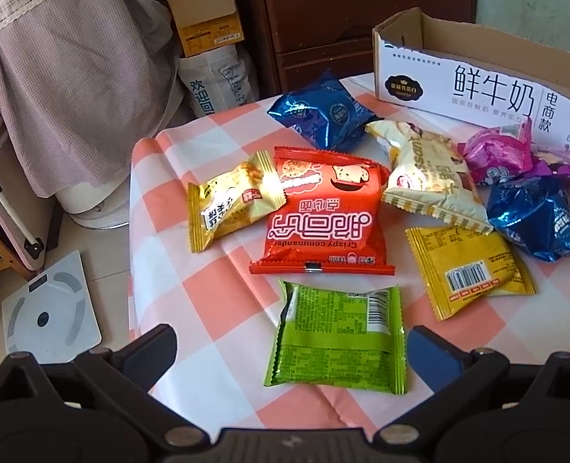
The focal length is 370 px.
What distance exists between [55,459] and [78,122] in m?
0.656

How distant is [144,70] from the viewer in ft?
1.919

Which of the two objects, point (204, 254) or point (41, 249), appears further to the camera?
point (41, 249)

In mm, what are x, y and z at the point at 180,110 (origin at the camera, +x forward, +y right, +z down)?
(780, -238, -277)

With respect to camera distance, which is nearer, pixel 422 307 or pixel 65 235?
pixel 422 307

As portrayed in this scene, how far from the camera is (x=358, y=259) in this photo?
23.1 cm

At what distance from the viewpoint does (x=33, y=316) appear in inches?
24.73

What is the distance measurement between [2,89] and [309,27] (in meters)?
0.554

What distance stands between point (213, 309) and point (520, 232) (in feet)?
0.693

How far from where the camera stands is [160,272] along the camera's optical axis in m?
0.274

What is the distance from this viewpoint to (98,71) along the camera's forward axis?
539 millimetres

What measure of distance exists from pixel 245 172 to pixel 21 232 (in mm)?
662

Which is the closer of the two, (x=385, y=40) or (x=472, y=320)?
(x=472, y=320)

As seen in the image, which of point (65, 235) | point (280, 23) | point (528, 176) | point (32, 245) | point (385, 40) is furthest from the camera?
point (65, 235)

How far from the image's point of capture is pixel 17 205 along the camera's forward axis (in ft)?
2.103

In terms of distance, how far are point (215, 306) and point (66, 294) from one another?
57.7cm

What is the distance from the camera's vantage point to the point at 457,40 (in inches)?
16.54

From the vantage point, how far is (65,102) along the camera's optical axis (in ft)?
1.738

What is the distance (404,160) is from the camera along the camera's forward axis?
9.95 inches

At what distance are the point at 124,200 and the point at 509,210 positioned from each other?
2.356 ft

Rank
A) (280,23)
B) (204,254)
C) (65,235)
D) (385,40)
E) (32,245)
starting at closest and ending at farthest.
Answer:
(204,254) < (385,40) < (280,23) < (32,245) < (65,235)

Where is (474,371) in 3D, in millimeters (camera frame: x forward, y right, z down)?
(78, 48, 35)

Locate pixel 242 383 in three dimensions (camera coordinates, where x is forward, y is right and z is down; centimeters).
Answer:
(21.4, -2.7, 9.4)
